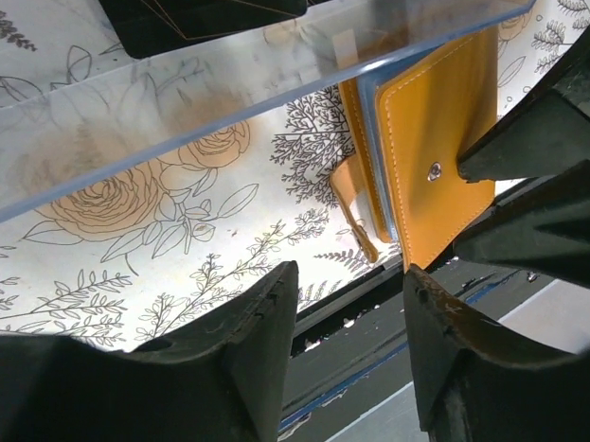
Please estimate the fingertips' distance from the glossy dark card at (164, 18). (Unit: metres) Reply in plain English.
The glossy dark card at (164, 18) is 0.097 m away.

